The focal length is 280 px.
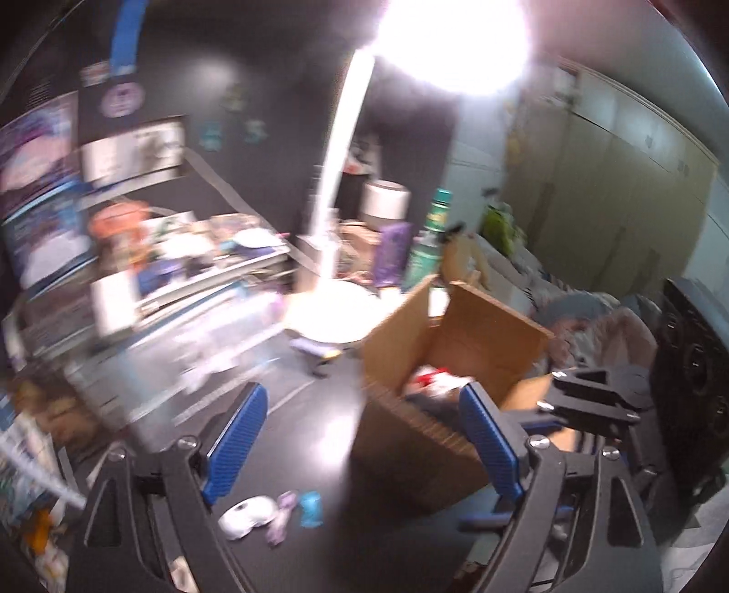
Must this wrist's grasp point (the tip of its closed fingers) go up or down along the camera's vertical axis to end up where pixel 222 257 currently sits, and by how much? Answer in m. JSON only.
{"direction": "up", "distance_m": 0.096}

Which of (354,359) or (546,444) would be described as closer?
(546,444)

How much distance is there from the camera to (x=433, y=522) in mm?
240

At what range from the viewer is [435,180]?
1.724 ft

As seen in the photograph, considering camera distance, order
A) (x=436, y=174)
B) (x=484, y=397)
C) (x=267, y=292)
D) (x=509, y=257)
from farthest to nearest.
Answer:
(x=509, y=257) > (x=436, y=174) > (x=267, y=292) > (x=484, y=397)

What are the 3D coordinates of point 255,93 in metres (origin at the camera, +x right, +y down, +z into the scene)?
(-0.176, -0.350, 0.331)

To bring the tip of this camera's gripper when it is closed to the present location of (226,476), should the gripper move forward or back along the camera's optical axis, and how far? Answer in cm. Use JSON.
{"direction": "back", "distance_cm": 5.9}

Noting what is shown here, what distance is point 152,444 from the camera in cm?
19.8

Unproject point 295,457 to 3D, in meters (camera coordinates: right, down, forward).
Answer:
(-0.079, 0.173, 0.286)

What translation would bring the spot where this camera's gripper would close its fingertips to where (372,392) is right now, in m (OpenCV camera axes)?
(0.006, 0.019, 0.045)

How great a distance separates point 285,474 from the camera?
0.876 feet

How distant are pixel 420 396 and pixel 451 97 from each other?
54.1 cm

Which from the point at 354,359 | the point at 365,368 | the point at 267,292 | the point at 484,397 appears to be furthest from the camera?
the point at 354,359

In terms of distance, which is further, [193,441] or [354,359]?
[354,359]

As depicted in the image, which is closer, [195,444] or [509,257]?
[195,444]

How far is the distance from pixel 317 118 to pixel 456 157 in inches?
22.92

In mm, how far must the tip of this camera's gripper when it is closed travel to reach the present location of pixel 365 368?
94

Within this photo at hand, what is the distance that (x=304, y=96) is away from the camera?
1.310 feet

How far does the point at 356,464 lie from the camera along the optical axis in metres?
0.292

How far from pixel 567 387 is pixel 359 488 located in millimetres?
242

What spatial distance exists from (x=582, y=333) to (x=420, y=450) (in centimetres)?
106.5

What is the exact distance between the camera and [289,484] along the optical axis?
258 mm

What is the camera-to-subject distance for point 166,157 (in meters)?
0.289

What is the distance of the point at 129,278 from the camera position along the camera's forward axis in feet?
0.649

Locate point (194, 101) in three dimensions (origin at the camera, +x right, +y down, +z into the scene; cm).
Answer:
(-24.6, -30.1, 26.4)

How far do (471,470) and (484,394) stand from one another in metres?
0.119

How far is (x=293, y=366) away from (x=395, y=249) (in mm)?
350
